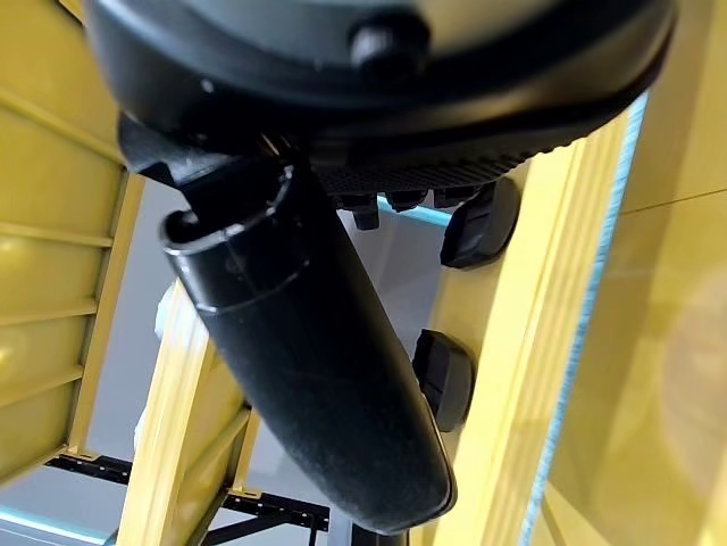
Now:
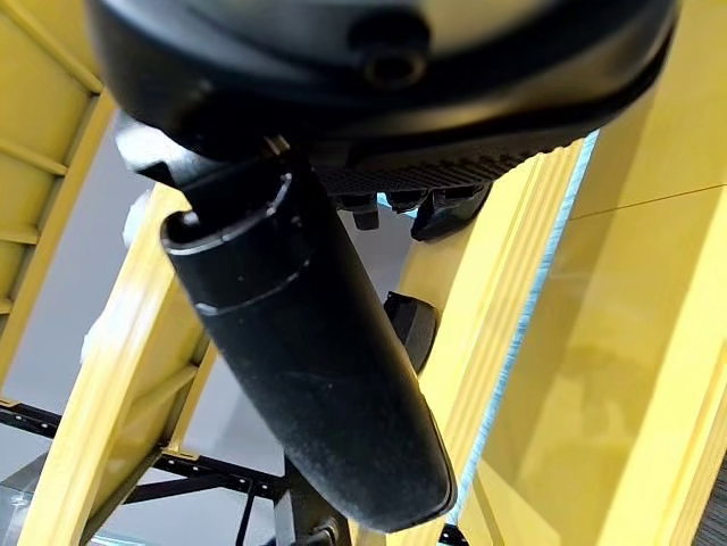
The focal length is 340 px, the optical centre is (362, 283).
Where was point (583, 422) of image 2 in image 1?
[660, 448]
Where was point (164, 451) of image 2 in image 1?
[229, 491]
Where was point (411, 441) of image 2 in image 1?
on the gripper
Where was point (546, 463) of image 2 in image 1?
[623, 492]
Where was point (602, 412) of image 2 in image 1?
[682, 437]
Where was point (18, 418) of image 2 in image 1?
[102, 469]
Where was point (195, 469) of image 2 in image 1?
[260, 506]
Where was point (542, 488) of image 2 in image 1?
[620, 520]
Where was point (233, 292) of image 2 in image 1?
on the gripper
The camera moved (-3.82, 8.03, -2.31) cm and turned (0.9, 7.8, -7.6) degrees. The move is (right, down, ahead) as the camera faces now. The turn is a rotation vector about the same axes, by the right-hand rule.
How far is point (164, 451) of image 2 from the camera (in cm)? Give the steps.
In image 1: (229, 491)
Lens distortion: small
With the camera's turn undone = (229, 491) rotated by (-0.9, -7.8, 7.6) degrees = (141, 490)
Shift in y = 490 - 451 = 39 px
Pixels from centre = 490 - 283 = 207 px
Depth = (focal length * move down - pixels from centre * move ahead) / shift = (340 * 8.03 - 207 * (-2.31)) / 39 = (2730.2 - (-478.17)) / 39 = 3208.37 / 39 = 82.3 cm
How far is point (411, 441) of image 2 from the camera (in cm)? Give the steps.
In image 1: it moves with the camera, so can't triangulate
Estimated depth: about 8.2 cm
